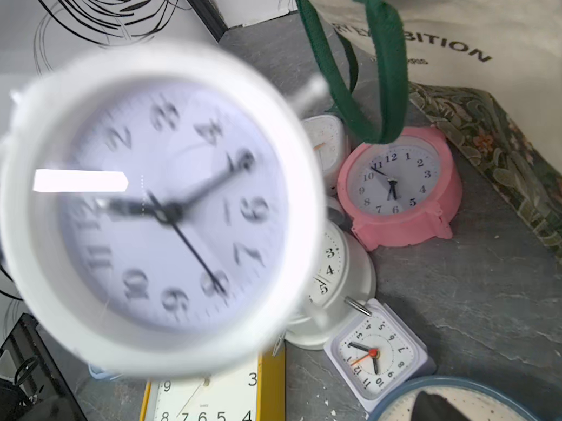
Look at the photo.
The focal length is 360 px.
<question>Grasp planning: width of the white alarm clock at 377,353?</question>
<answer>6.3 cm</answer>
